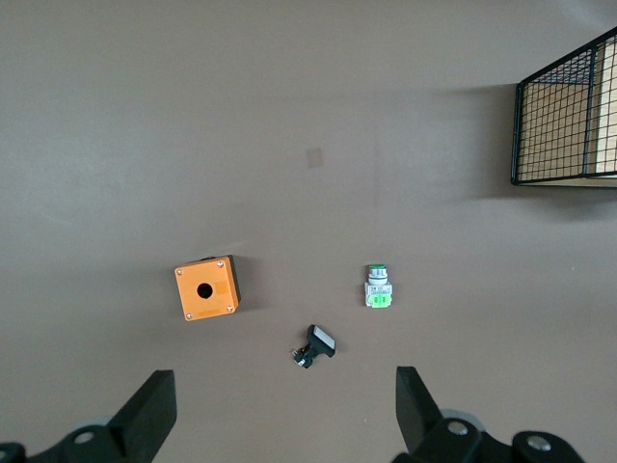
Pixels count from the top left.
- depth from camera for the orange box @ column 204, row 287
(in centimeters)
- approximately 53 centimeters
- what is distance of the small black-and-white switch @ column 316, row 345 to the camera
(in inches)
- approximately 22 inches
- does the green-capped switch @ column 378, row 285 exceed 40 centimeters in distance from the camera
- yes
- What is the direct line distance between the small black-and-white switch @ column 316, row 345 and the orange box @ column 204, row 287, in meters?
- approximately 0.19 meters
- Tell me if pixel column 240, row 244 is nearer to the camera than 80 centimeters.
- yes
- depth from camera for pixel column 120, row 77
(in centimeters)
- approximately 55 centimeters
